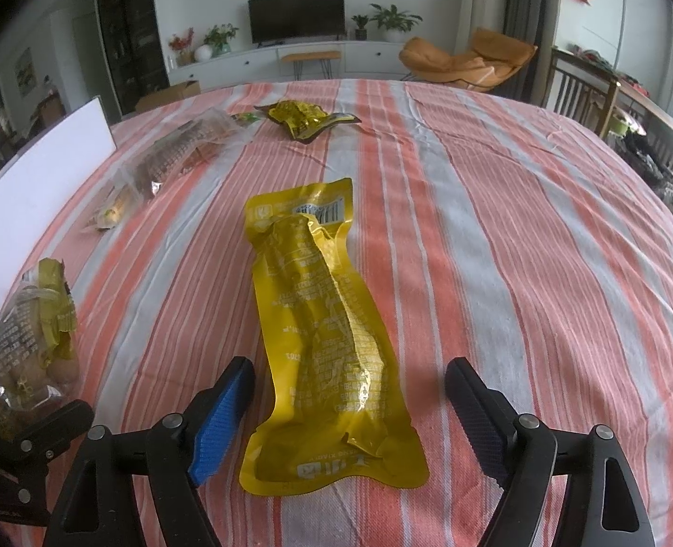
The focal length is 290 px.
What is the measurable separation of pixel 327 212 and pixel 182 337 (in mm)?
104

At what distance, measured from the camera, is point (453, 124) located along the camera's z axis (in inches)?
11.86

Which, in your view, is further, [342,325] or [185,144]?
[185,144]

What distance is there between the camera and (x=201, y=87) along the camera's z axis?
7.398 feet

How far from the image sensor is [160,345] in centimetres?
12.9

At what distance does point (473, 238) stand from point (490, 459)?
0.138m

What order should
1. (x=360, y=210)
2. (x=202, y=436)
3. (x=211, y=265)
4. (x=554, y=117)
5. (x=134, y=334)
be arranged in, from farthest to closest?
1. (x=554, y=117)
2. (x=360, y=210)
3. (x=211, y=265)
4. (x=134, y=334)
5. (x=202, y=436)

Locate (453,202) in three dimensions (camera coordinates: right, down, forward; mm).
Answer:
(84, -52, 194)

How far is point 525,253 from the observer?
6.36 inches

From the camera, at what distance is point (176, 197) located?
0.216 meters

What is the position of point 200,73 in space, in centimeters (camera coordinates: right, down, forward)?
(-134.7, -197.9, 213.7)

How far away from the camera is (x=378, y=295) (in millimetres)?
145

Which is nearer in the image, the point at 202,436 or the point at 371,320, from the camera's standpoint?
the point at 202,436

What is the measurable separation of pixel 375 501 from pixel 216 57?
3148 mm

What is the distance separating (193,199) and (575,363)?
283mm

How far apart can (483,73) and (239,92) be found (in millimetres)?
1501

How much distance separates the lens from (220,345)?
0.424 feet

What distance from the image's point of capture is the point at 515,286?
14.3 cm

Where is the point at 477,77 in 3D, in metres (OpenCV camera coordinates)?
(0.774, -1.115, 1.224)

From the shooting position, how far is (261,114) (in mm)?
328

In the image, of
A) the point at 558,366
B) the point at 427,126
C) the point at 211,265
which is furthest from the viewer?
the point at 427,126

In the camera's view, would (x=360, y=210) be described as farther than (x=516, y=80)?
No
